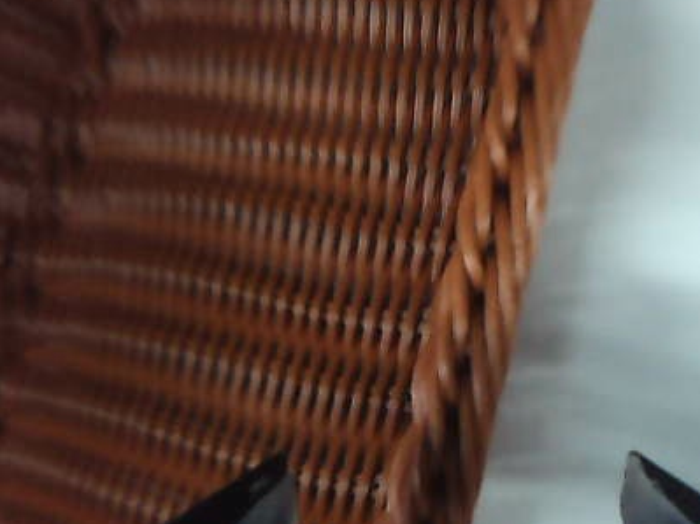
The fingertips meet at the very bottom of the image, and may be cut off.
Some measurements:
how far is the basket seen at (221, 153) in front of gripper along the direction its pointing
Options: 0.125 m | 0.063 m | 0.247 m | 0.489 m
0.125 m
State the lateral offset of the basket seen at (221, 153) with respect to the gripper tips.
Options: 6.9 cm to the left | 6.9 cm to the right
6.9 cm to the left
